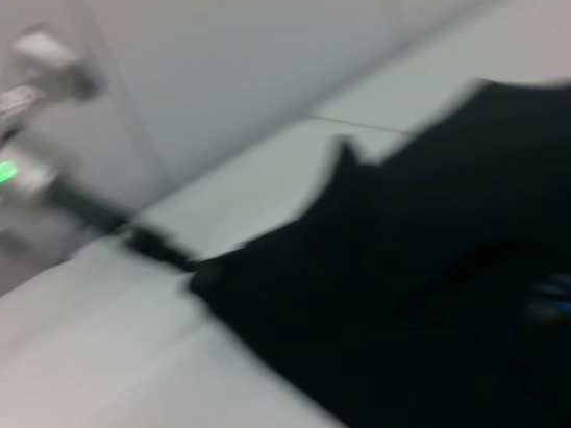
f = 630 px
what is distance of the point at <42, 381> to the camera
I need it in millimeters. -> 537 millimeters
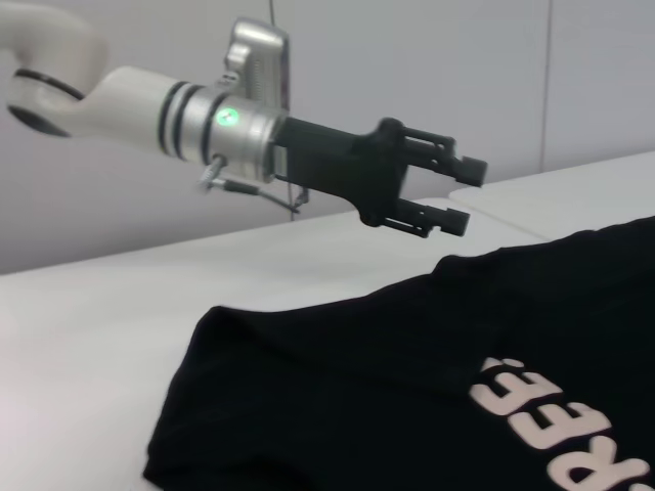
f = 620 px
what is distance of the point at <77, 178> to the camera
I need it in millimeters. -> 746 millimeters
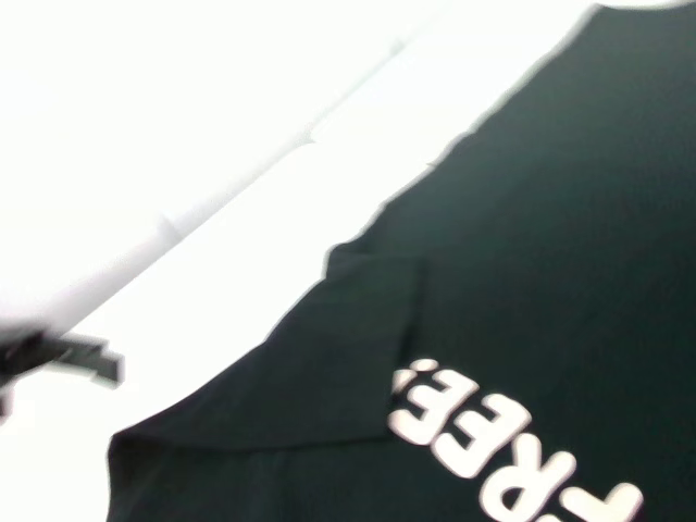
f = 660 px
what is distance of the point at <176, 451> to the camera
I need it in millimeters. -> 479 millimeters
